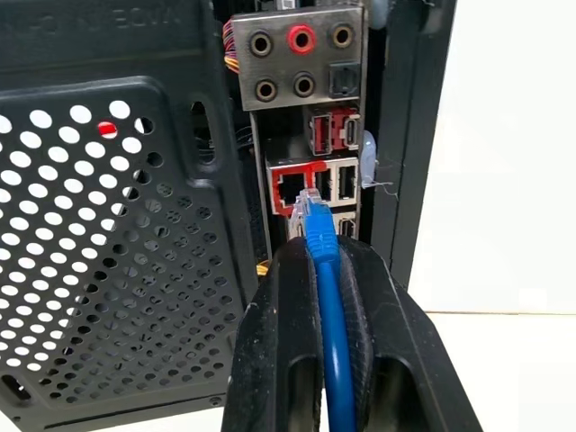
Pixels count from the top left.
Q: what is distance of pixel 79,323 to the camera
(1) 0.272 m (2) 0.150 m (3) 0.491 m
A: 2
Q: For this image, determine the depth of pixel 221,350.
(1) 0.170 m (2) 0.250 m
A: 1
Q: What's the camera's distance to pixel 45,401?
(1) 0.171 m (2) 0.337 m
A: 1
